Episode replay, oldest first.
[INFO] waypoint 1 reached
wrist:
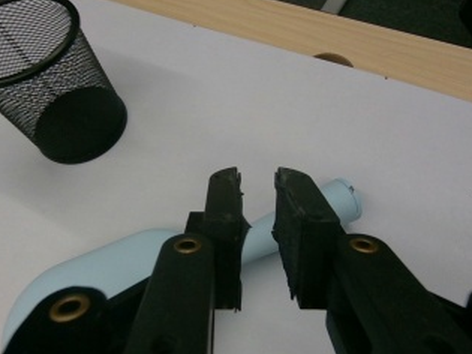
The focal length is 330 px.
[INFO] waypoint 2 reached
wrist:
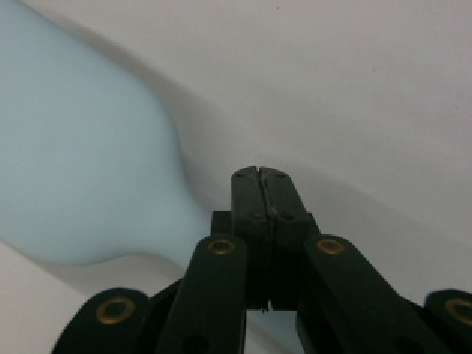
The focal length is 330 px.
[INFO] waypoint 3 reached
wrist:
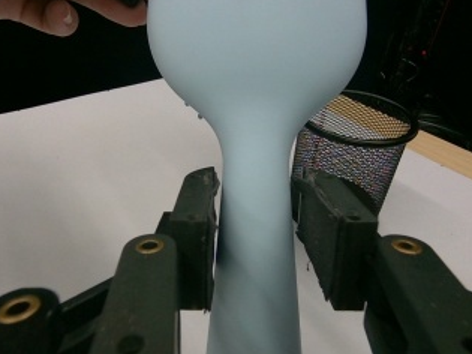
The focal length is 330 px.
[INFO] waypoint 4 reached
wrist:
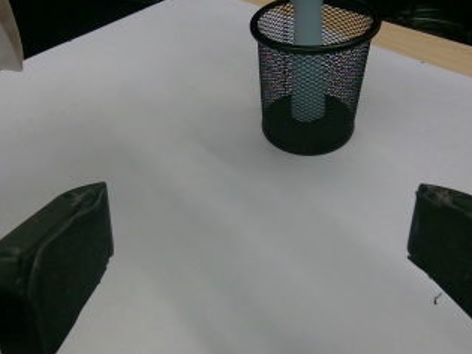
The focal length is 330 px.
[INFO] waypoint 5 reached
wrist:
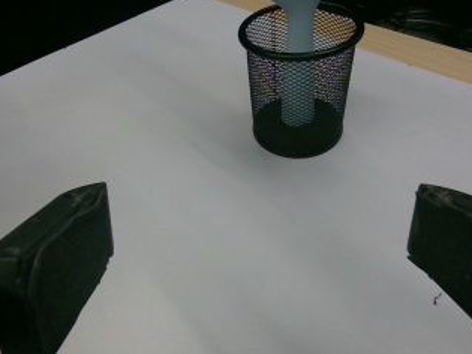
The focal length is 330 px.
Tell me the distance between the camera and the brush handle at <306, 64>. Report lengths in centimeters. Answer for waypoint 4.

21 centimeters

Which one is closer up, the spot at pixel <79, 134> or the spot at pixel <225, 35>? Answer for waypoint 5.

the spot at pixel <79, 134>

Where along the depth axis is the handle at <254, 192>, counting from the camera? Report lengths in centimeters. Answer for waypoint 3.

9 centimeters

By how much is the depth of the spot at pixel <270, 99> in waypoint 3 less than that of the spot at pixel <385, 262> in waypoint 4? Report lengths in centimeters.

12 centimeters

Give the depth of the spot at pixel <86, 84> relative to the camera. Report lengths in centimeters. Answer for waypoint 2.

11 centimeters

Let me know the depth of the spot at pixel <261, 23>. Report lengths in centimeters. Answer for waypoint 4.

25 centimeters

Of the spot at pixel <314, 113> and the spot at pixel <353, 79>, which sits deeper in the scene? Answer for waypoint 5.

the spot at pixel <353, 79>

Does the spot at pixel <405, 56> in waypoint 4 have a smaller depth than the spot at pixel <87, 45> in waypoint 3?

yes

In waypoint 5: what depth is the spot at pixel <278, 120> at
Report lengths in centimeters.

26 centimeters

